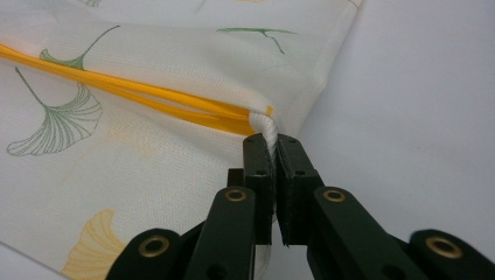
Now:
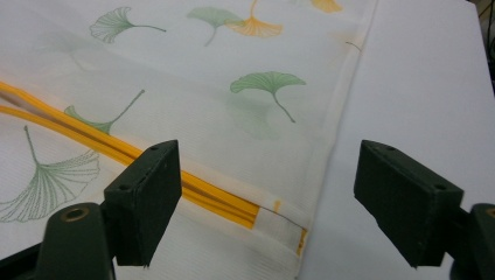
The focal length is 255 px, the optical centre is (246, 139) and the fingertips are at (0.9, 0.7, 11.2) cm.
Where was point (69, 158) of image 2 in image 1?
[72, 98]
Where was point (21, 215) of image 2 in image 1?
[35, 150]
